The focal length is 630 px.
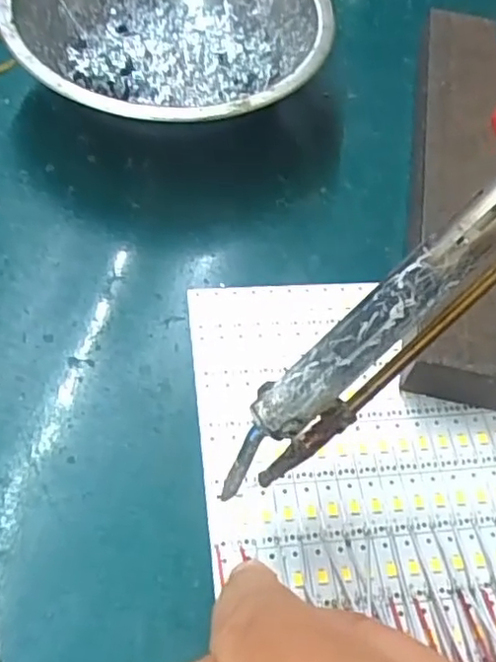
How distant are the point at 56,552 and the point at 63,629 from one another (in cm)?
1.9

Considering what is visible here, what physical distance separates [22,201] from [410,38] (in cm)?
20.5

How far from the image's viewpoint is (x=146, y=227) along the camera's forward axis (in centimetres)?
23.4

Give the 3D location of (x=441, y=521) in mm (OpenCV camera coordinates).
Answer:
(56, 55, 188)

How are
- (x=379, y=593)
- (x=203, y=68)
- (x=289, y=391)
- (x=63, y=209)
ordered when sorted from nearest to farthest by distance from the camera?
(x=289, y=391) < (x=379, y=593) < (x=63, y=209) < (x=203, y=68)

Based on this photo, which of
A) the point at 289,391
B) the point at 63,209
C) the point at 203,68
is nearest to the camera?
the point at 289,391

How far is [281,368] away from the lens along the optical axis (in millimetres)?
208

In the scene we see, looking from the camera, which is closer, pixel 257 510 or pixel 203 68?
pixel 257 510

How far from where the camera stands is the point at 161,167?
249 millimetres

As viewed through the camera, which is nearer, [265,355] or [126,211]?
[265,355]

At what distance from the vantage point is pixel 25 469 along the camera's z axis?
18.4 centimetres

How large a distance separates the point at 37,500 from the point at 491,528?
0.429 ft

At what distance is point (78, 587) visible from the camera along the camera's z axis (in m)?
0.17

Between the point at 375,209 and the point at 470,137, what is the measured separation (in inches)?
1.81

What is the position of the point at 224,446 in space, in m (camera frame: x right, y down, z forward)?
(-0.007, 0.035, 0.192)

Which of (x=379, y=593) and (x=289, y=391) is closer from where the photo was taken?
(x=289, y=391)

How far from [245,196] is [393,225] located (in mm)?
59

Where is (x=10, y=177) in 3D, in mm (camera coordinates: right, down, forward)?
(-92, -59, 240)

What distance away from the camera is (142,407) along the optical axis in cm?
19.8

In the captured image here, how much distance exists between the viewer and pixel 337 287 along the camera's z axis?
0.23 metres

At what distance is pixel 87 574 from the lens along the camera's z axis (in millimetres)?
172

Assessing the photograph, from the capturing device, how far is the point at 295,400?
15.4 centimetres
